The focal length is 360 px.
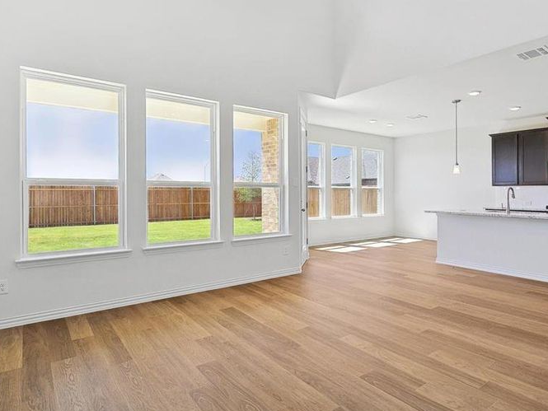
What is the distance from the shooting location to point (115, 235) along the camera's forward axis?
4065 millimetres

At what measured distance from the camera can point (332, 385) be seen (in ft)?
7.26

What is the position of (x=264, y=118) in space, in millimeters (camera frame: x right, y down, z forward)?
(-118, -1283, 5204)

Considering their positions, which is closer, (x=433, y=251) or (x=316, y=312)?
(x=316, y=312)

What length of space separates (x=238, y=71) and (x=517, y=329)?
425 cm

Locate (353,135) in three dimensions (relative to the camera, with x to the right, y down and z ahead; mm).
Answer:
(1966, -1727, 8551)

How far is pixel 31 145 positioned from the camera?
12.0 ft

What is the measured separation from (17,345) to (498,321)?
413cm

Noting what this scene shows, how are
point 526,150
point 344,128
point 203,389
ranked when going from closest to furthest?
point 203,389, point 526,150, point 344,128

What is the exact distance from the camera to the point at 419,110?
6350mm

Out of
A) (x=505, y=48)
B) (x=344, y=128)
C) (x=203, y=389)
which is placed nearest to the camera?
(x=203, y=389)

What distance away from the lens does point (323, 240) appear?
320 inches

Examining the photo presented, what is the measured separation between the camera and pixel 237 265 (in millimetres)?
4837

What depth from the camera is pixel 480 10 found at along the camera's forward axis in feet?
12.0

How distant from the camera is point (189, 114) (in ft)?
14.9

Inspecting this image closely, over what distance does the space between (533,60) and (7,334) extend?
600cm

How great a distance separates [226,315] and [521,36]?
4.12 m

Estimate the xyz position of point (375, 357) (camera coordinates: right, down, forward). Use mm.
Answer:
(740, 1103, 2547)

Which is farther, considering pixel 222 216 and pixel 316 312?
pixel 222 216

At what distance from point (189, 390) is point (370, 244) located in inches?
254

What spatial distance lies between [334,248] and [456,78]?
4204 millimetres

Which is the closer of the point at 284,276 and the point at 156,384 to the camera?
the point at 156,384

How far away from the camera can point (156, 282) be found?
4.23 meters
